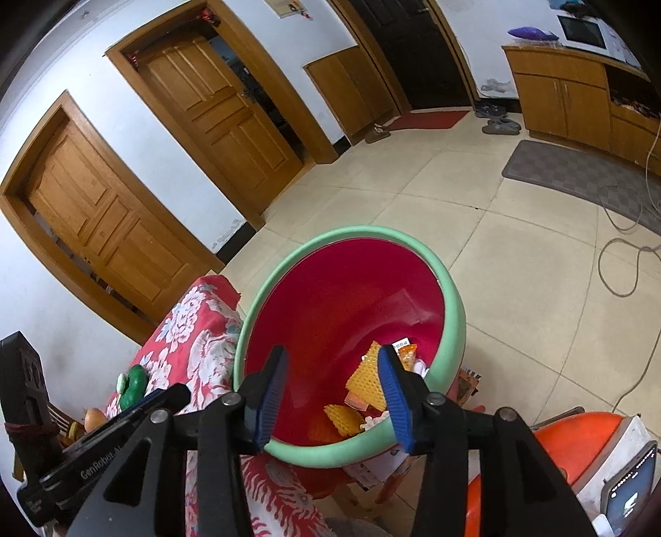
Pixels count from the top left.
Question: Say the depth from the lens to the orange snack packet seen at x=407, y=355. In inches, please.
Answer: Its depth is about 14.3 inches.

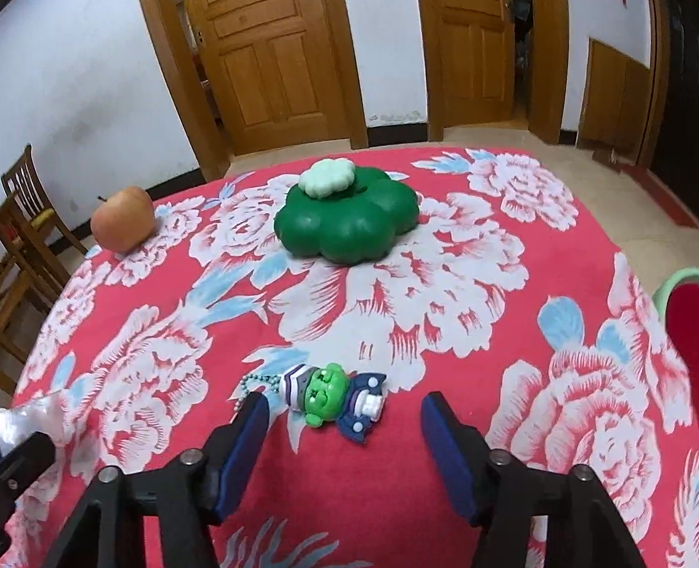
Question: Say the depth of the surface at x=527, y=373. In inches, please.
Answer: Its depth is about 4.8 inches.

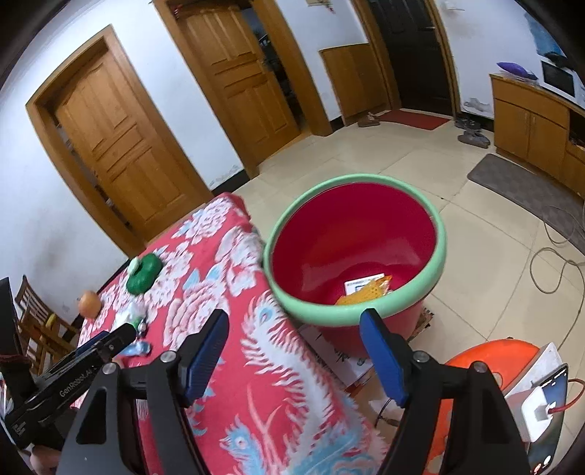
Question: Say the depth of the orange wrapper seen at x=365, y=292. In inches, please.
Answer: Its depth is about 16.3 inches.

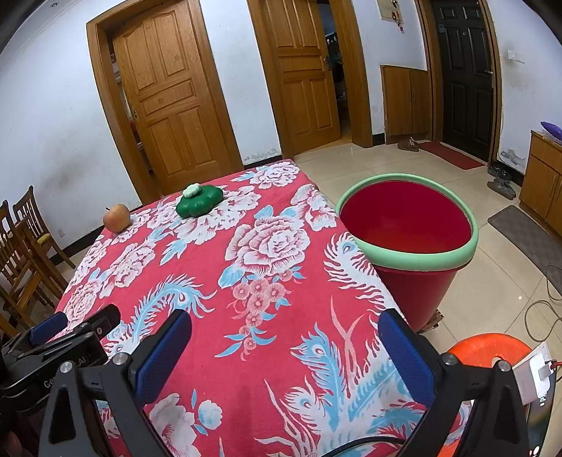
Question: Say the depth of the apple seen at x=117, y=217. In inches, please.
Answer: Its depth is about 16.6 inches.

